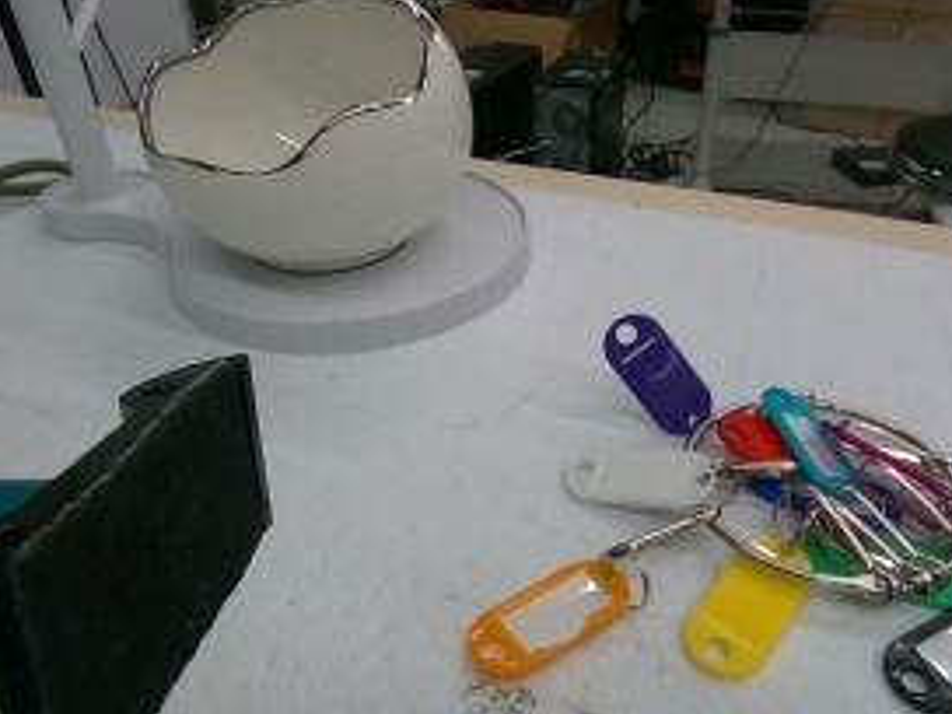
Prompt: If the purple tag located at column 642, row 355 were slid sideways to the farther side edge of the photo, which edge would it reach, left or right?
Response: Left.

Prompt: Panning which way, left or right, would carry the yellow tag located at column 747, row 610 out of view before it ever reaches the centre?
Response: Left.

Prompt: If a gripper can open just wide enough to grasp the white bowl located at column 348, row 68, can it open wide enough to grasp the orange tag located at column 572, row 607?
Response: Yes.

Prompt: Which one, the yellow tag located at column 747, row 610 or the orange tag located at column 572, row 607, is not the rightmost of the two?
Response: The orange tag.

